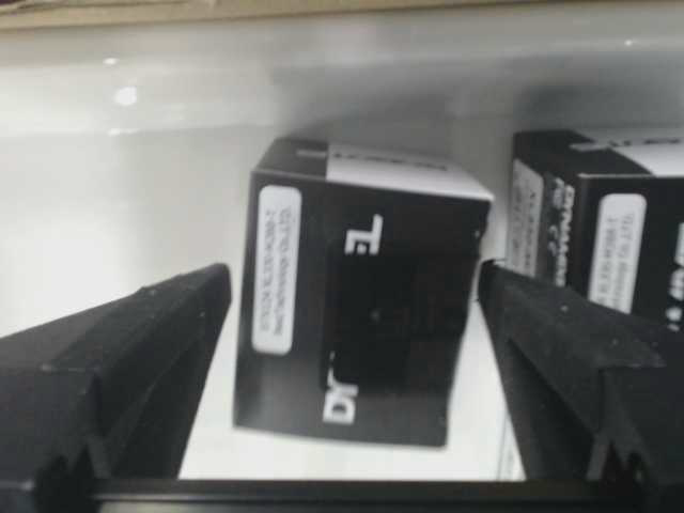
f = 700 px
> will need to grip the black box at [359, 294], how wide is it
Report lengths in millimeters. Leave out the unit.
46
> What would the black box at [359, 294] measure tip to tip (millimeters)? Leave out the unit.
65
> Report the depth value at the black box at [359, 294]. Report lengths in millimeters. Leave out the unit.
139
